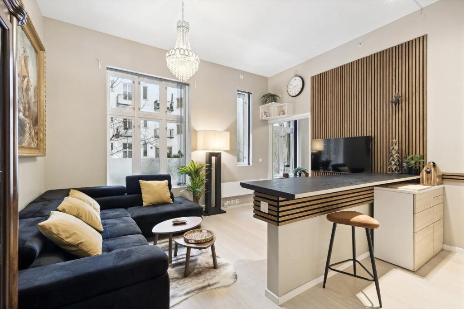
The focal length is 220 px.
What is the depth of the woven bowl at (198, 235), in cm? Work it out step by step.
Endpoints: (183, 237), (214, 235)
True span ≈ 32.5 cm
Apparent span = √((214 - 183)² + (237 - 235)²) = 31 px
Distance from the camera = focal length · true span / apparent span = 220 · 32.5 / 31 = 230.6 cm
